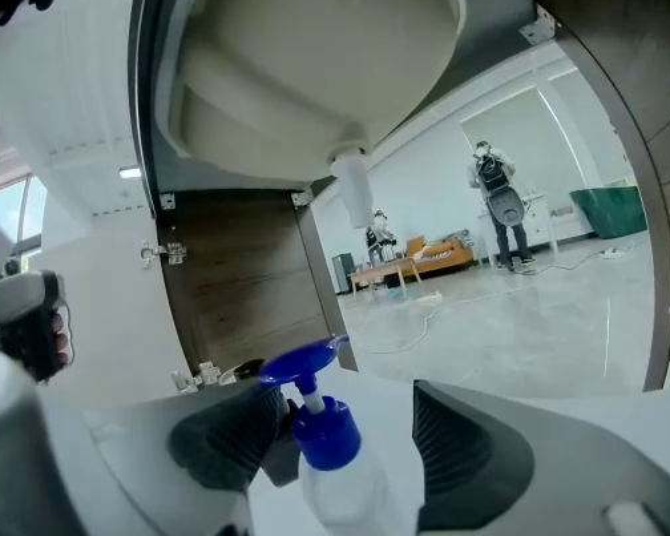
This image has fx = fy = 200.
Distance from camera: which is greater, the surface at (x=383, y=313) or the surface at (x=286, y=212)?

surface at (x=383, y=313)

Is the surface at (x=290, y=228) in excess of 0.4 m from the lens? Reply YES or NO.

YES

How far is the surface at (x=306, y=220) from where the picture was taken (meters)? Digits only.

0.657

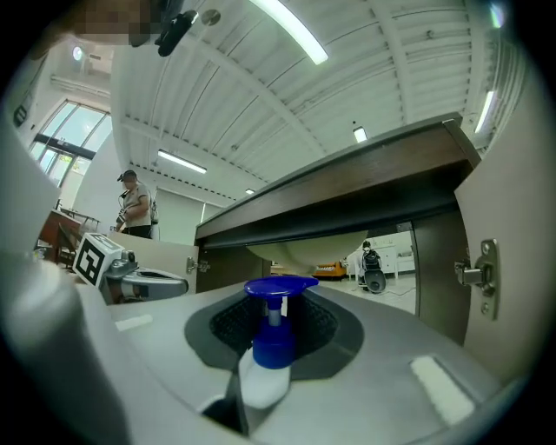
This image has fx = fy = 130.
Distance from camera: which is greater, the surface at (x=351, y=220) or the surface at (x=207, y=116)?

surface at (x=207, y=116)

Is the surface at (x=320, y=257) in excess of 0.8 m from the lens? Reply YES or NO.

NO

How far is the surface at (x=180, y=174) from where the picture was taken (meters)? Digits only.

3.463

